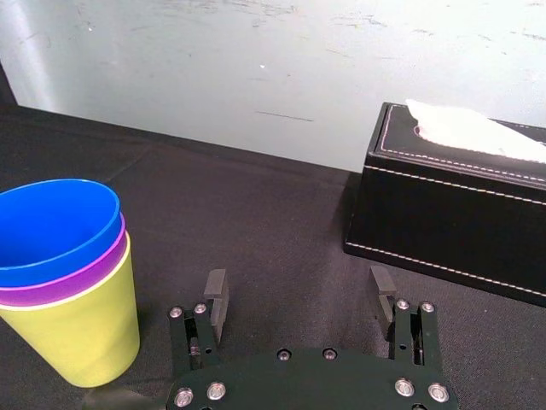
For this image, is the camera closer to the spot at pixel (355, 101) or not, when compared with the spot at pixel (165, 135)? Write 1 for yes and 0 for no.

0

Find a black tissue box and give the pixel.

(453, 214)

